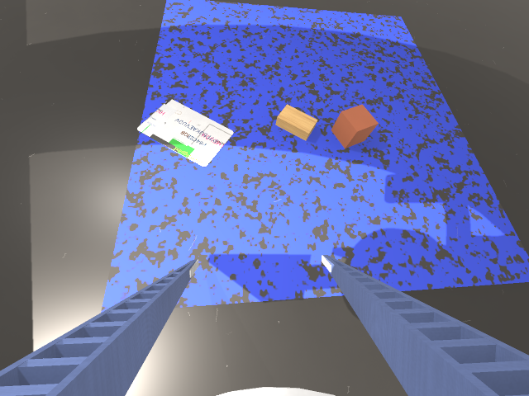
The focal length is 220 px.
Q1. Along the approach axis only, how far from the fingertips to the cube at [354, 125]? Give it in centimetres. Just the number.
A1. 6

Q2. Quick one: is the block at [296, 122] leftward of the tool tip?
A2. No.

Q3. Along the direction of approach, how far does the card at [186, 132] lie ahead of the tips? Give it in centimetres. Just the number.
A3. 7

Q4. How far apart are the fingertips and the spot at pixel [394, 268]? Give it in centimetres. Just the number.
A4. 12

